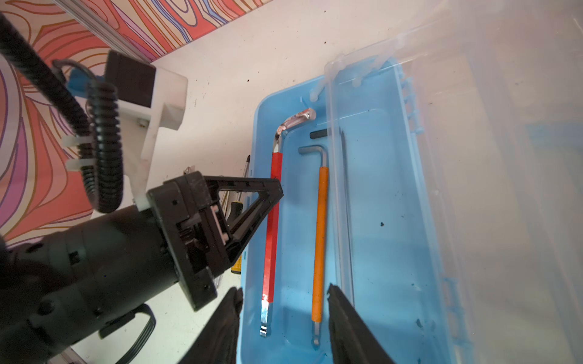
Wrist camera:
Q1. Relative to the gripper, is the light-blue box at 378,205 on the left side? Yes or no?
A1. No.

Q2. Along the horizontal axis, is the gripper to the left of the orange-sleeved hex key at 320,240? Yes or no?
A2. Yes.

